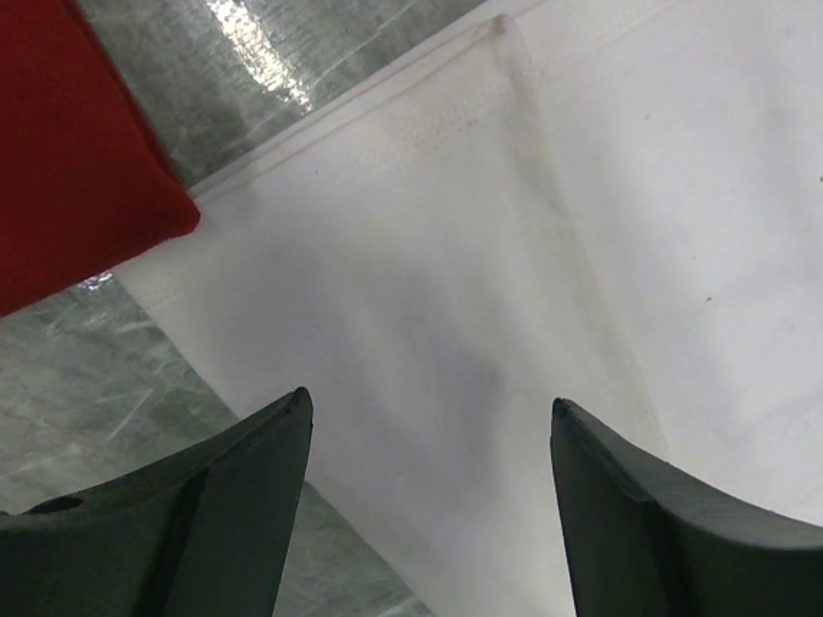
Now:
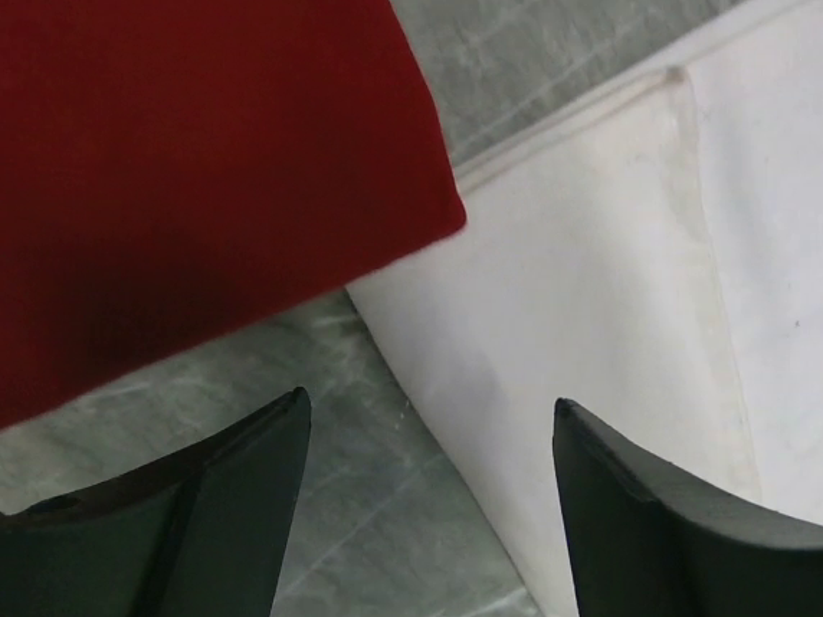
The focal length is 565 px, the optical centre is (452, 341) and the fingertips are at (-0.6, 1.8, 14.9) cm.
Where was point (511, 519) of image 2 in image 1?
[378, 526]
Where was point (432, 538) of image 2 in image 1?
[299, 548]
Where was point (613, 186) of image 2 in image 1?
[444, 157]
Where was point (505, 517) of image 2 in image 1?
[372, 523]
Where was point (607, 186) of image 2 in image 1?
[437, 156]
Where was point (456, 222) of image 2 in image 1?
[185, 218]
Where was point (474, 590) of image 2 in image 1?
[358, 599]
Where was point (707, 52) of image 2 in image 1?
out of view
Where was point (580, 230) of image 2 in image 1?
[412, 209]
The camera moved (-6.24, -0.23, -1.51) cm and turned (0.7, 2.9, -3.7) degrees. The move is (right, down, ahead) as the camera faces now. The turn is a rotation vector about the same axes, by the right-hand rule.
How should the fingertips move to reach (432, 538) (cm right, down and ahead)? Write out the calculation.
Match in image 1: (299, 548)
Lens distortion: small
With the camera's turn undone = (299, 548) rotated by (-0.7, -2.9, 3.7) degrees = (253, 548)
Shift in x = 253 − 432 = -179 px
Pixels from centre = 253 − 452 = -199 px
Depth = (focal length × move right − pixels from centre × move ahead) / shift = (565 × (-6.24) − (-199) × (-1.51)) / (-179) = (-3525.6 − 300.49) / (-179) = -3826.09 / (-179) = 21.4 cm
Right of the camera = (x − centre x) × depth / focal length = (432 − 452) × 21.4 / 565 = -0.8 cm
Down from the camera = (y − centre y) × depth / focal length = (538 − 341) × 21.4 / 565 = 7.5 cm
Offset = (right, down, depth) − fingertips = (-0.8, 7.5, 21.4) − (-0.6, 1.8, 14.9) = (-0.2, 5.7, 6.5) cm
Would the fingertips close on that exact spot? no
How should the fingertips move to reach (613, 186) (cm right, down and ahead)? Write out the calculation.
Match in image 1: (444, 157)
Lens distortion: small
With the camera's turn undone = (444, 157) rotated by (-0.7, -2.9, 3.7) degrees = (427, 163)
Shift in x = 427 − 613 = -186 px
Pixels from centre = 427 − 452 = -25 px
Depth = (focal length × move right − pixels from centre × move ahead) / shift = (565 × (-6.24) − (-25) × (-1.51)) / (-186) = (-3525.6 − 37.75) / (-186) = -3563.35 / (-186) = 19.2 cm
Right of the camera = (x − centre x) × depth / focal length = (613 − 452) × 19.2 / 565 = 5.5 cm
Down from the camera = (y − centre y) × depth / focal length = (186 − 341) × 19.2 / 565 = -5.3 cm
Offset = (right, down, depth) − fingertips = (5.5, -5.3, 19.2) − (-0.6, 1.8, 14.9) = (6.1, -7.1, 4.3) cm
Would the fingertips close on that exact spot? no
